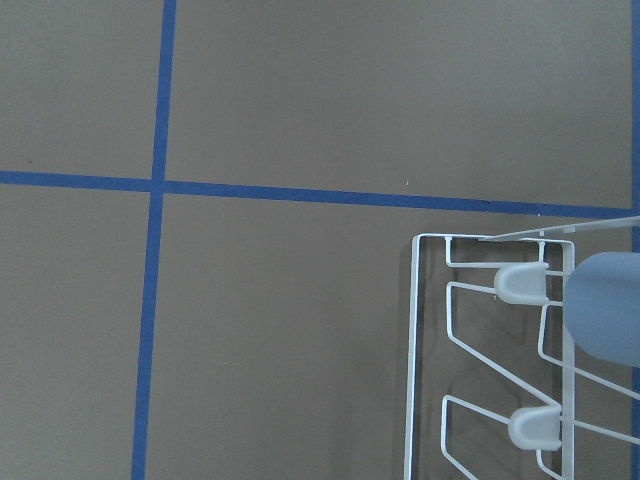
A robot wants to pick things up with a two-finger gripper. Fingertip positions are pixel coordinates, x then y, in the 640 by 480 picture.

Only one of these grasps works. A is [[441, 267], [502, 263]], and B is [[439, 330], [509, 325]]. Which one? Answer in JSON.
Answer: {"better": "A", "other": "misses"}

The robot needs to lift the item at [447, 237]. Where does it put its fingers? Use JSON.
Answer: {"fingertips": [[436, 259], [505, 254]]}

